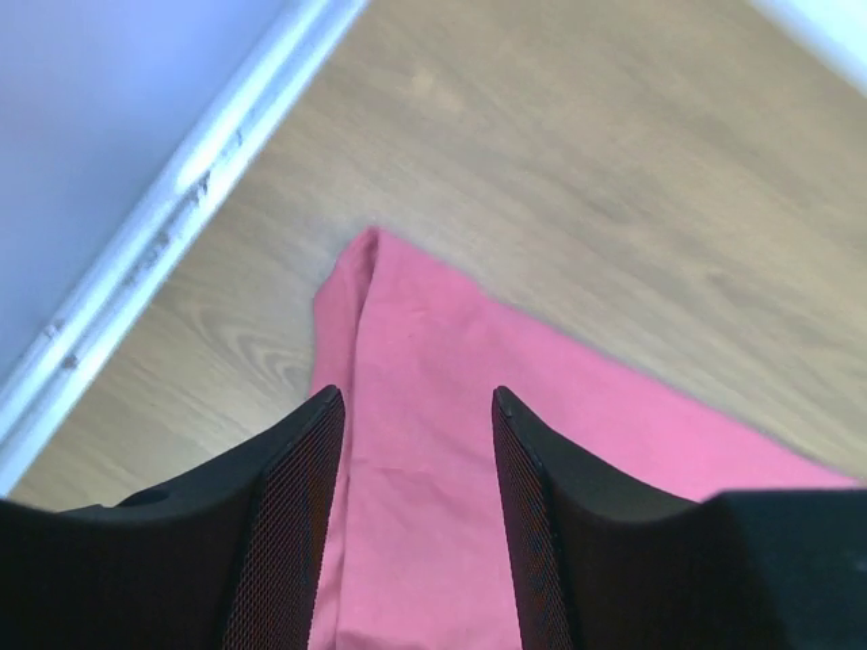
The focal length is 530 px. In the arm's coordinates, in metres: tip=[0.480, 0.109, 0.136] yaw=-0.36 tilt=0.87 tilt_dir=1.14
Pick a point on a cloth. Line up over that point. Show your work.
Cloth: at (416, 348)
Where the gripper would land: (403, 366)
Gap right in the picture ≈ 0.006 m
Gap up in the picture ≈ 0.009 m
Picture right, in the arm's axes = (cos(yaw), sin(yaw)) = (cos(-0.36), sin(-0.36)) = (0.936, -0.352)
Picture up, in the arm's axes = (-sin(yaw), cos(yaw)) = (0.352, 0.936)
Move = gap right × picture right + gap up × picture up = 0.006 × (0.936, -0.352) + 0.009 × (0.352, 0.936) = (0.009, 0.006) m
Target = tip + move = (0.480, 0.109) + (0.009, 0.006) = (0.489, 0.115) m
Length of the move = √(0.009² + 0.006²) = 0.011 m
Already lined up (within 0.02 m)? 0.011 < 0.02, so yes
